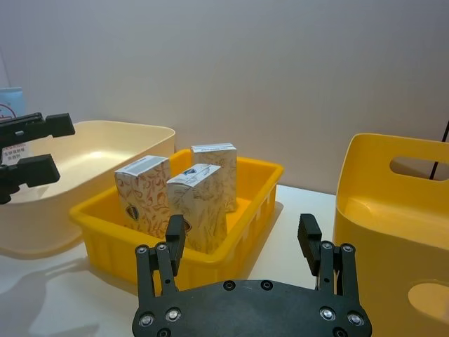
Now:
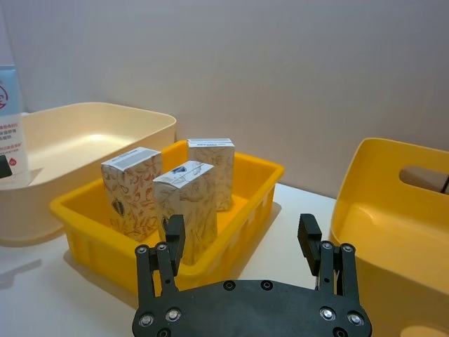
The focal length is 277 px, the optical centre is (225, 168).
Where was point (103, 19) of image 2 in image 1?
[99, 41]
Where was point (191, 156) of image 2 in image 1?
[196, 161]
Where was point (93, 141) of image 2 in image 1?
[94, 158]
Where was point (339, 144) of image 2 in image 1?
[332, 142]
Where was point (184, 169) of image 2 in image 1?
[194, 171]
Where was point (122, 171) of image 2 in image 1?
[136, 176]
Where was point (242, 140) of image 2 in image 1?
[240, 145]
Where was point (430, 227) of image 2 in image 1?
[423, 213]
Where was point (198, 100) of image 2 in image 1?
[195, 111]
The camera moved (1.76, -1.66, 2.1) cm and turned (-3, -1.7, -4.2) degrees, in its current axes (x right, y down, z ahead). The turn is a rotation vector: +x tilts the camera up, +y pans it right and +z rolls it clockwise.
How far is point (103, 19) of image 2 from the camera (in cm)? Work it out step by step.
Same point in image 1: (99, 41)
Lens distortion: small
With the camera's turn undone = (99, 41) rotated by (3, 1.7, 4.2) degrees = (116, 16)
Parallax in x = 116 - 103 = 13 px
Pixels from centre = 116 - 225 = -109 px
Depth = (focal length × move right - pixels from centre × move ahead) / parallax = (277 × 1.76 - (-109) × 2.1) / 13 = (487.52 - (-228.9)) / 13 = 716.42 / 13 = 55.1 cm
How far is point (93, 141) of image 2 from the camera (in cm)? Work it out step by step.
Same point in image 1: (94, 158)
Lens distortion: small
With the camera's turn undone = (94, 158) rotated by (3, 1.7, 4.2) degrees = (105, 134)
Parallax in x = 105 - 93 = 12 px
Pixels from centre = 105 - 225 = -120 px
Depth = (focal length × move right - pixels from centre × move ahead) / parallax = (277 × 1.76 - (-120) × 2.1) / 12 = (487.52 - (-252)) / 12 = 739.52 / 12 = 61.6 cm
